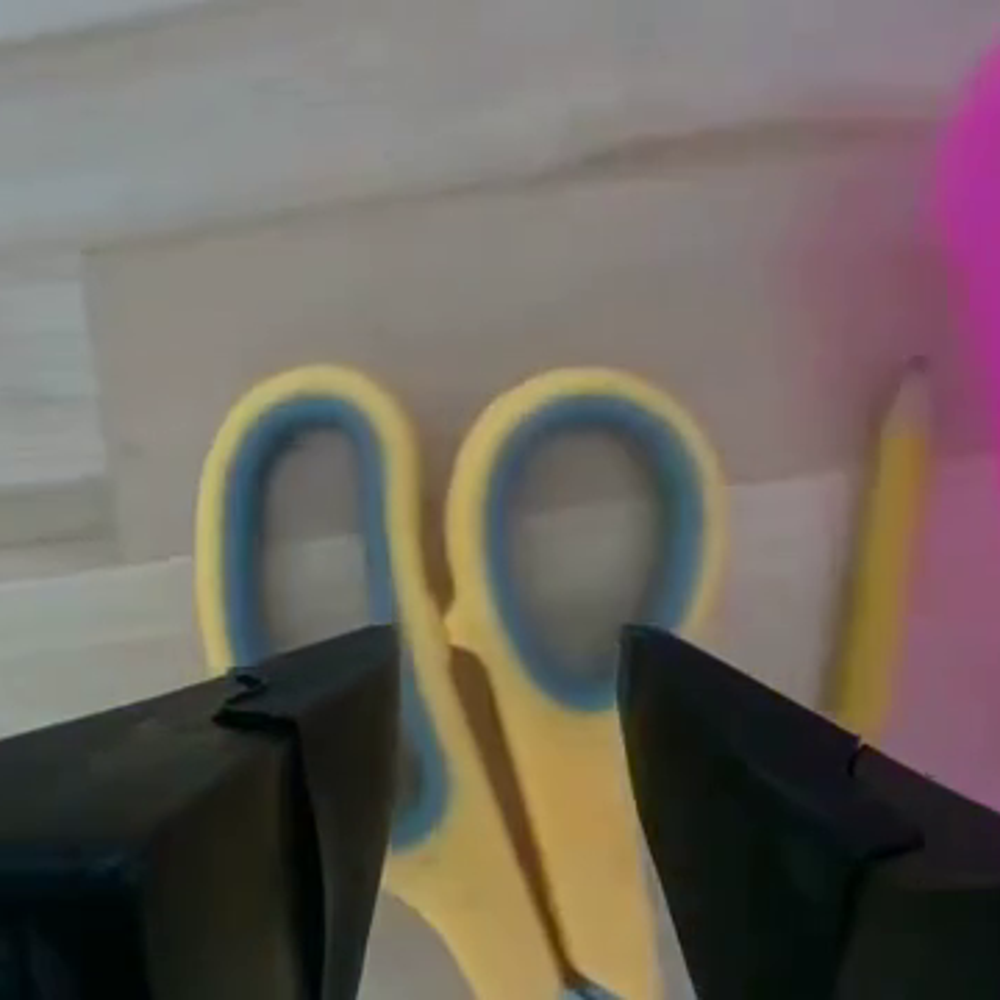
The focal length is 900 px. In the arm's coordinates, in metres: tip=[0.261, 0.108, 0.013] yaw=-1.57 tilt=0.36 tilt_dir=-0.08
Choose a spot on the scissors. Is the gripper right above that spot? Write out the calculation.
Scissors: at (554, 940)
Going straight down, the gripper lands at: (466, 643)
Offset right in the image ≈ 0.012 m
Offset up in the image ≈ -0.043 m
Image right, in the arm's axes = (cos(yaw), sin(yaw)) = (cos(-1.57), sin(-1.57)) = (0.001, -1.000)
Image up, in the arm's axes = (-sin(yaw), cos(yaw)) = (1.000, 0.001)
Move = offset right · image right + offset up · image up = 0.012 · (0.001, -1.000) + (-0.043) · (1.000, 0.001) = (-0.043, -0.012) m
Target = tip + move = (0.261, 0.108) + (-0.043, -0.012) = (0.218, 0.096) m
Distance to move = √((-0.043)² + (-0.012)²) = 0.045 m
Lined up (within 0.02 m)? 0.045 ≥ 0.02, so no
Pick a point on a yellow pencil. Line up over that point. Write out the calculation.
Yellow pencil: at (865, 676)
Going straight down, the gripper lands at: (466, 643)
Offset right in the image ≈ 0.059 m
Offset up in the image ≈ -0.006 m
Image right, in the arm's axes = (cos(yaw), sin(yaw)) = (cos(-1.57), sin(-1.57)) = (0.001, -1.000)
Image up, in the arm's axes = (-sin(yaw), cos(yaw)) = (1.000, 0.001)
Move = offset right · image right + offset up · image up = 0.059 · (0.001, -1.000) + (-0.006) · (1.000, 0.001) = (-0.006, -0.059) m
Target = tip + move = (0.261, 0.108) + (-0.006, -0.059) = (0.255, 0.049) m
Distance to move = √((-0.006)² + (-0.059)²) = 0.059 m
Already lined up (within 0.02 m)? 0.059 ≥ 0.02, so no
